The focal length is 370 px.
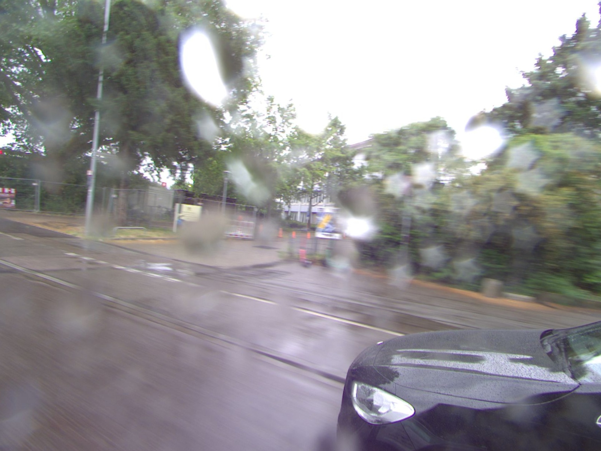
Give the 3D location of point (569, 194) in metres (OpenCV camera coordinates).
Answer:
(6.54, -0.72, 8.85)

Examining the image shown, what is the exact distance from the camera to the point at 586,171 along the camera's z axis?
9.64 m

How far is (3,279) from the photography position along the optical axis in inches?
282

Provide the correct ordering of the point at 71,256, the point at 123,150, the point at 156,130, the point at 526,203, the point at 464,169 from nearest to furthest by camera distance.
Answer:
the point at 526,203, the point at 71,256, the point at 464,169, the point at 156,130, the point at 123,150

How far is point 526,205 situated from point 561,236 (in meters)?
1.56

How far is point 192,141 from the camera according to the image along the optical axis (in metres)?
16.4

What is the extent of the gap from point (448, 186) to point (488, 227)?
7.49 ft

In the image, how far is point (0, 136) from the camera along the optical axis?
3978cm

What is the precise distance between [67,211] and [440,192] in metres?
23.2

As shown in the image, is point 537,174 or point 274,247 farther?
point 274,247

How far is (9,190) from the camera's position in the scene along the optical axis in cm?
2281

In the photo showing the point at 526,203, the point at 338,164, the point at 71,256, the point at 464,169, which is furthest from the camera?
the point at 338,164

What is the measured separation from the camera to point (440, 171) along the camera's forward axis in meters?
13.5

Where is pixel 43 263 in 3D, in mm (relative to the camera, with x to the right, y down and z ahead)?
(-6202, 892, 9108)

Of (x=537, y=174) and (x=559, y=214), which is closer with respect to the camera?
(x=559, y=214)

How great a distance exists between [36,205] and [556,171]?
2774cm

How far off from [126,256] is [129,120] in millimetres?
7373

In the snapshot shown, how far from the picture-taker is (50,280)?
7.54 meters

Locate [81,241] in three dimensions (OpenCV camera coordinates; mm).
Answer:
(-8280, 571, 14251)

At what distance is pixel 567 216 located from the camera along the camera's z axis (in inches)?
412

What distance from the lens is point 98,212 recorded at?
27.0 m

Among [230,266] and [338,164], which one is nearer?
[230,266]

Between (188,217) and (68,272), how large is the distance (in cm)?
1187
